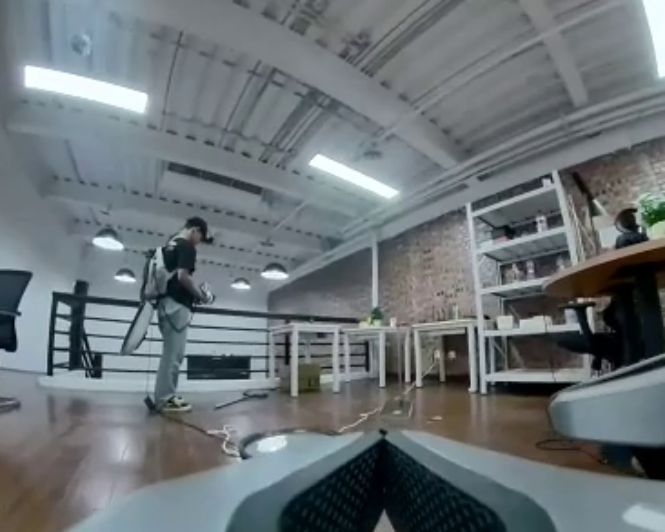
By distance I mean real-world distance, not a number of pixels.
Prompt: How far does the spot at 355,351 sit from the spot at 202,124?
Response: 3.92 metres

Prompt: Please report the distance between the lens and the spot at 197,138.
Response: 3.28 metres

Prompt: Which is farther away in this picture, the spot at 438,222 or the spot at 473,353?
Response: The spot at 438,222

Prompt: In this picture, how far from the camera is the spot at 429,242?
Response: 3.83 metres

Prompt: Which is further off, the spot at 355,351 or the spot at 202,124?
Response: The spot at 355,351

